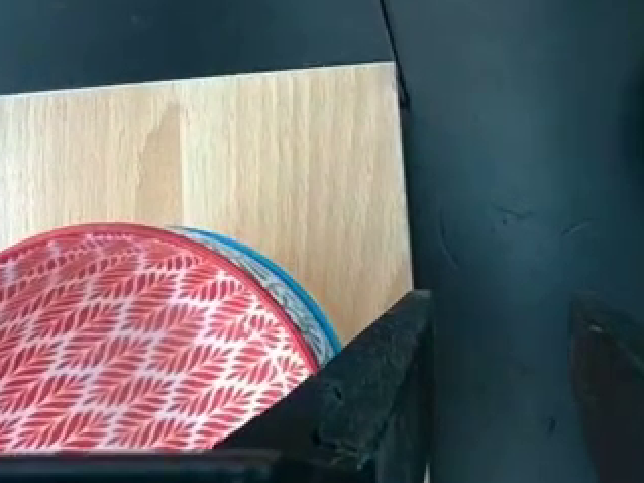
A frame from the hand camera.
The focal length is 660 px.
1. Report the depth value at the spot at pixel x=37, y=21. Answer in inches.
~13.0 inches
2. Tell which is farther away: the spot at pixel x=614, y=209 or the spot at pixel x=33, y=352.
The spot at pixel x=614, y=209
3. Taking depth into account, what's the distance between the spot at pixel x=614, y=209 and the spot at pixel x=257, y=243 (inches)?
~6.2 inches
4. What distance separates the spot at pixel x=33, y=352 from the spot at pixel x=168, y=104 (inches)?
~4.8 inches
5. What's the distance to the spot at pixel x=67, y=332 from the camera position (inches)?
~7.0 inches
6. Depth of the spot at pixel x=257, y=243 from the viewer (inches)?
~10.4 inches
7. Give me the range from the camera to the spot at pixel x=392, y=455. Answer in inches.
~2.7 inches
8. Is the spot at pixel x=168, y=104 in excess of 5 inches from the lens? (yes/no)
Yes
